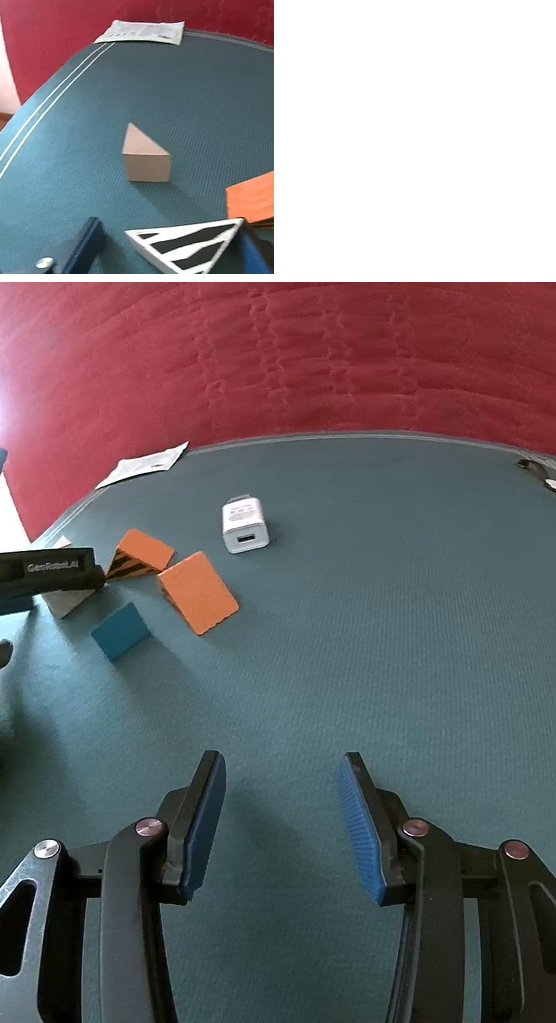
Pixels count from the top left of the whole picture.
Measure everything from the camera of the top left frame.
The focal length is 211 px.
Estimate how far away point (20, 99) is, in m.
0.648
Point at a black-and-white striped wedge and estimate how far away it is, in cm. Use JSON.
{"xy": [188, 248], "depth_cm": 9.2}
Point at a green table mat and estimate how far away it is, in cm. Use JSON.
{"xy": [201, 102], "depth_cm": 20.1}
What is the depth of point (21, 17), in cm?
39.6
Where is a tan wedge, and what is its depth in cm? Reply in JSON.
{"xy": [145, 160], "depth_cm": 12.4}
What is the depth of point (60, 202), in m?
0.129
